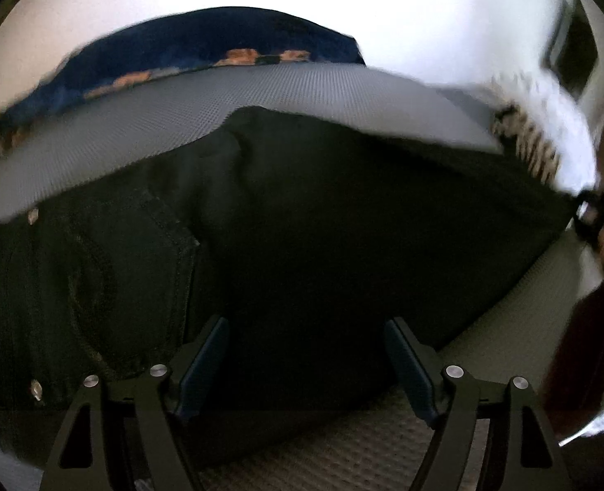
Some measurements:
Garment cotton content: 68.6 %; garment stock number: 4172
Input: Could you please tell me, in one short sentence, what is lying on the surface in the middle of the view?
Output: A pair of black jeans is lying on the grey textured surface.
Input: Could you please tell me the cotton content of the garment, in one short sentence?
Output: The garment's cotton content is 68.6 %.
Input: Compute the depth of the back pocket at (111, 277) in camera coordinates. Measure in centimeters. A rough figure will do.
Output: That's 12 cm.
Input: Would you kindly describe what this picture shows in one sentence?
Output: A two-fingered gripper is in front of a pair of black jeans spread on a grey textured surface, with a navy and orange patterned fabric behind them and a fluffy white item with a dark pattern to the right.
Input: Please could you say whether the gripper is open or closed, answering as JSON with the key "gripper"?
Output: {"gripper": "open"}
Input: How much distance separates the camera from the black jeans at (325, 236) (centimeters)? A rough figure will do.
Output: Roughly 16 cm from the viewpoint.
